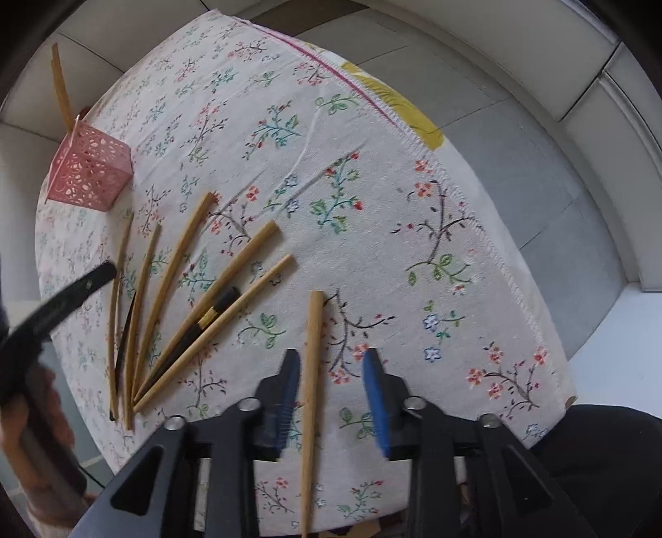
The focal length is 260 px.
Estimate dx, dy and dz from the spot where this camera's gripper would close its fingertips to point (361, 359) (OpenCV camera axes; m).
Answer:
(0.015, 0.003, 0.014)

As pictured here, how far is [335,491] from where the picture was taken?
144mm

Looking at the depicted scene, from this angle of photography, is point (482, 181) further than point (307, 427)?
Yes

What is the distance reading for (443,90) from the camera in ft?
1.384

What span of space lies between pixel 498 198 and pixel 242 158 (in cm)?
47.4

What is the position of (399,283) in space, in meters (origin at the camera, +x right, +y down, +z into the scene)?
(0.037, -0.004, 0.139)

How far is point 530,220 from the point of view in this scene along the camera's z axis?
15.41 inches

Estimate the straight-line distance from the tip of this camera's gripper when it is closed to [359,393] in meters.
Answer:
0.032

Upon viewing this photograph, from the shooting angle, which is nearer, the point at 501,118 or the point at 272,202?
the point at 272,202

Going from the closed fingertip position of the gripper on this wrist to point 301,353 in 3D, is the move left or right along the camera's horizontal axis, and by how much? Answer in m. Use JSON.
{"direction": "left", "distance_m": 0.021}

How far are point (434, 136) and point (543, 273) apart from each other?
44.6 cm

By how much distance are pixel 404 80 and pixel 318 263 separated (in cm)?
59.8

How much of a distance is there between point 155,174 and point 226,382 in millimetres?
211

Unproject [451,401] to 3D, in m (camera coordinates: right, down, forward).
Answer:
(0.070, 0.066, 0.130)

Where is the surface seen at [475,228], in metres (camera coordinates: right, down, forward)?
(0.081, -0.035, 0.126)

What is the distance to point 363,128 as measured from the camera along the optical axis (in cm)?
14.2

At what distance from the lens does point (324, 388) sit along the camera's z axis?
148 millimetres

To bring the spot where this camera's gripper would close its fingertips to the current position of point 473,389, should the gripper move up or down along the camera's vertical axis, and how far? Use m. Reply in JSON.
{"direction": "down", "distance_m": 0.022}

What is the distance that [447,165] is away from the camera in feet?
0.431

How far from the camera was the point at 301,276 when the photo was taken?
0.153 meters

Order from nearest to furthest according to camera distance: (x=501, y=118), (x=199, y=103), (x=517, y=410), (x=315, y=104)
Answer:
(x=517, y=410), (x=315, y=104), (x=199, y=103), (x=501, y=118)

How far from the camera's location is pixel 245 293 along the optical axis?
158mm

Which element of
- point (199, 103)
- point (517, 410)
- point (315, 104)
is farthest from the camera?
point (199, 103)

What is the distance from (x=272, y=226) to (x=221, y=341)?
0.087m

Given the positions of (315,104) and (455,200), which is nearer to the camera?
(455,200)

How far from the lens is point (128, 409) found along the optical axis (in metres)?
0.193

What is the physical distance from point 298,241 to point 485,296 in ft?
0.380
